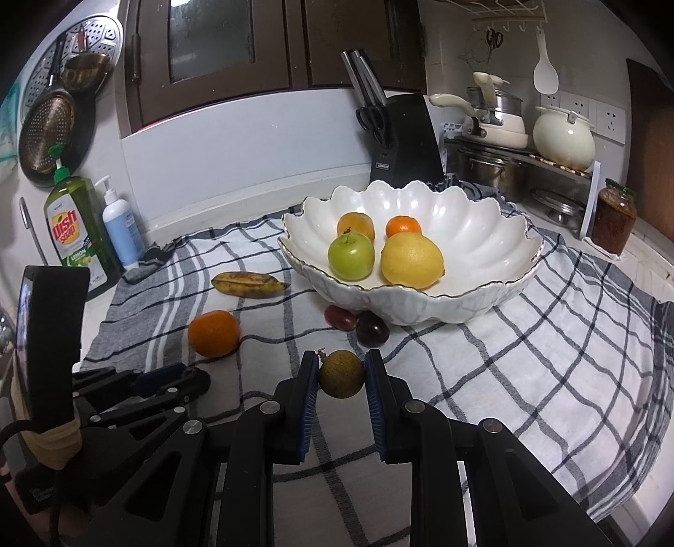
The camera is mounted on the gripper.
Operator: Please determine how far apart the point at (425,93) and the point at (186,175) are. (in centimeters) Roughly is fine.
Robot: 67 cm.
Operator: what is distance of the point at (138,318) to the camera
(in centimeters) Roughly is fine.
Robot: 26 cm.
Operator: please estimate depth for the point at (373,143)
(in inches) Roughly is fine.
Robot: 20 in.
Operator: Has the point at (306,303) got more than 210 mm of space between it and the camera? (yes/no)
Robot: Yes.
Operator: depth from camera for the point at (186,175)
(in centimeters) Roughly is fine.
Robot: 40 cm.
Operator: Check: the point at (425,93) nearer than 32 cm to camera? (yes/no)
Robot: No.
